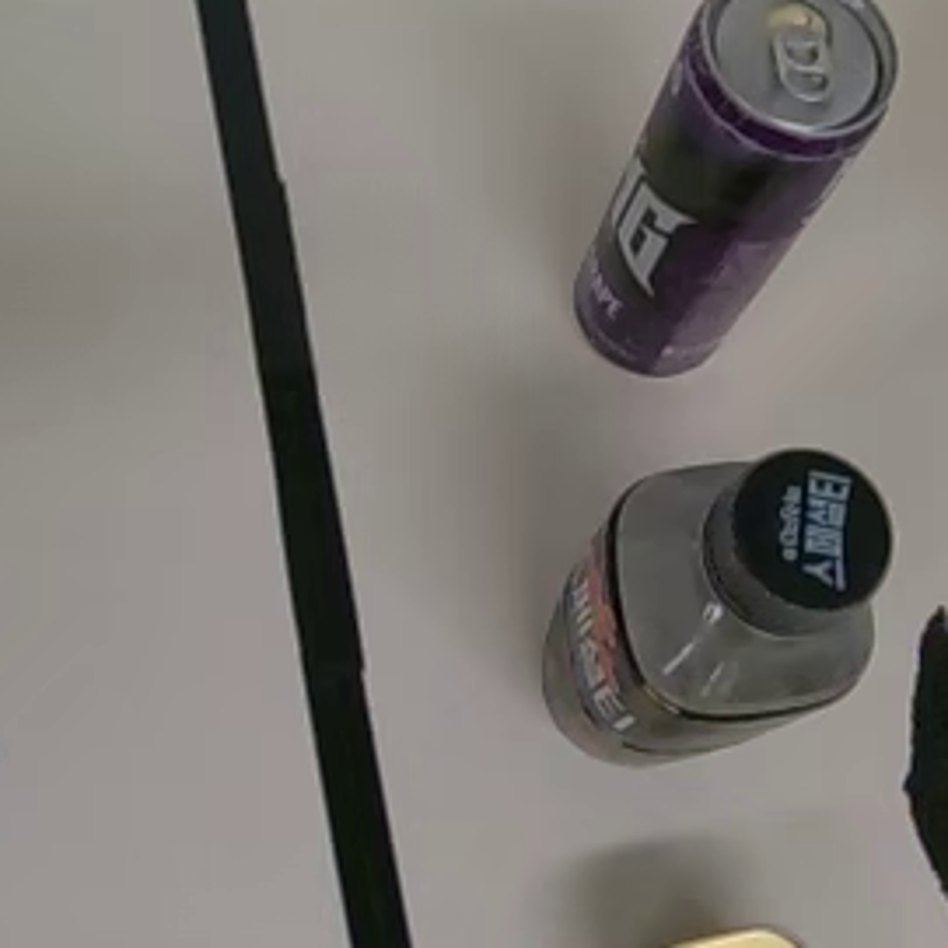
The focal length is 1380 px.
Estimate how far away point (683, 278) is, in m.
0.426
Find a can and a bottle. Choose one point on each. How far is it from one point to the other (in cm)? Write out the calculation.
Can: at (788, 64), depth ~ 35.6 cm
Bottle: at (708, 624), depth ~ 32.6 cm
Gap in the image plane ~ 14.6 cm
Depth gap = 35.6 - 32.6 = 3.0 cm
Distance = sqrt(gap in the image plane**2 + depth gap**2) = sqrt(14.6**2 + 3.0**2) = 14.9 cm
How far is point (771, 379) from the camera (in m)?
0.502
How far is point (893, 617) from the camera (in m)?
0.485
